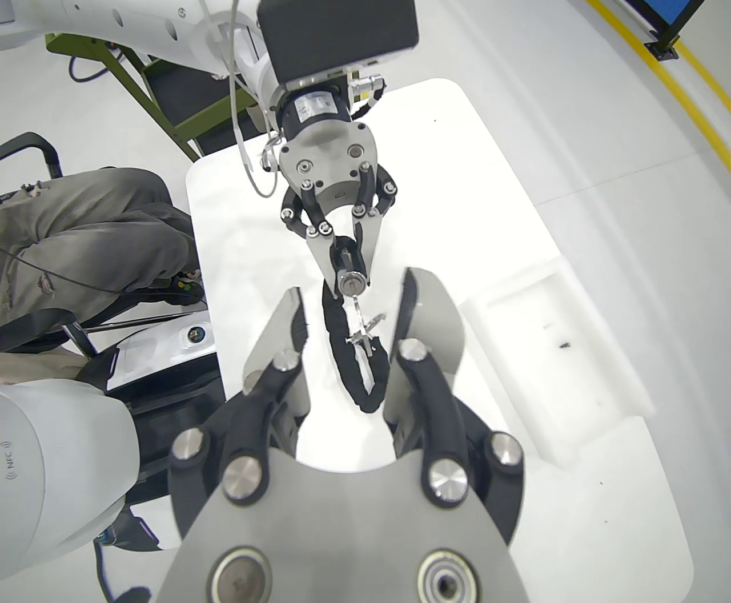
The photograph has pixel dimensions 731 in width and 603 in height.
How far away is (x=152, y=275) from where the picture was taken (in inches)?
25.63

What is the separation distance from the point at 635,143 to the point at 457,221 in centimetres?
144.8

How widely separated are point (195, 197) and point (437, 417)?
0.61 meters

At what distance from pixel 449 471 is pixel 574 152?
1.60 meters

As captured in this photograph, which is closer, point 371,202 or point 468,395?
point 371,202

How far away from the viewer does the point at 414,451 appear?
0.06 metres

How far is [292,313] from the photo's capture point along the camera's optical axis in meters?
0.11

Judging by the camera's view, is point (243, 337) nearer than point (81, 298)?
Yes

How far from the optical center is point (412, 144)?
1.693 feet

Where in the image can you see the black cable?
[341,350]

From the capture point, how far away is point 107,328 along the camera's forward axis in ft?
2.48

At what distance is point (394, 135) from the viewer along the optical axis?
523 millimetres

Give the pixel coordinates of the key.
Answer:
(362, 325)

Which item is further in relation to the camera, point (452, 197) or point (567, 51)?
point (567, 51)

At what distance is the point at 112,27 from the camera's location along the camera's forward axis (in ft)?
0.71

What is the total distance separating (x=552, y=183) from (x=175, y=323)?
149.8cm

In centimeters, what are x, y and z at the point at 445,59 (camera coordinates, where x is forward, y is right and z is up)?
(132.0, 44.1, 118.0)

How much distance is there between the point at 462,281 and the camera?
455 mm

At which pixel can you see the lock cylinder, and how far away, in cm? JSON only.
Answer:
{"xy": [350, 281], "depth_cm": 18.4}

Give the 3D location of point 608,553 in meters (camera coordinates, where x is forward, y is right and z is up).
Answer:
(0.341, 0.365, -0.382)
